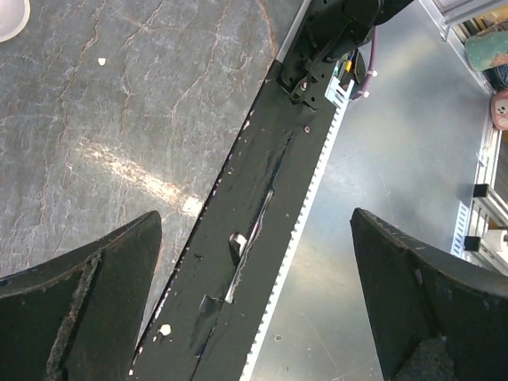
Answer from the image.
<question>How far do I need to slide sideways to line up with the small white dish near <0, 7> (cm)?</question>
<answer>Looks like 19.0 cm left.</answer>
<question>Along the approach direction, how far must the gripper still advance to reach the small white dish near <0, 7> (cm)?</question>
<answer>About 17.7 cm.</answer>
